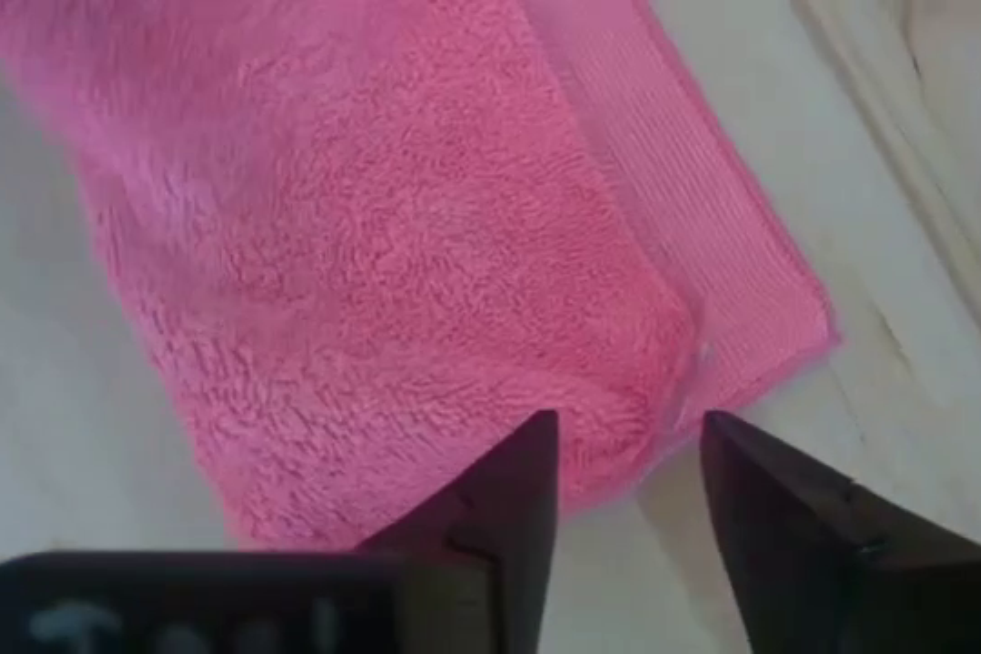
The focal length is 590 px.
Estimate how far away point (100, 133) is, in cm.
16.0
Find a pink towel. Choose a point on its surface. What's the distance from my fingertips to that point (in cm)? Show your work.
Where the fingertips would meet: pixel (631, 431), depth ≈ 10.9 cm
Pink towel: pixel (393, 237), depth ≈ 16.2 cm
Ahead = object depth - fingertip depth = 16.2 - 10.9 = 5.3 cm
Right of the fingertips ≈ -6.0 cm
Down from the fingertips ≈ -4.4 cm
Total distance = √(ahead² + right² + down²) = √(5.3² + (-6.0)² + (-4.4)²) = 9.1 cm
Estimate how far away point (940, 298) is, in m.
0.170
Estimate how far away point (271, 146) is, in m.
0.163
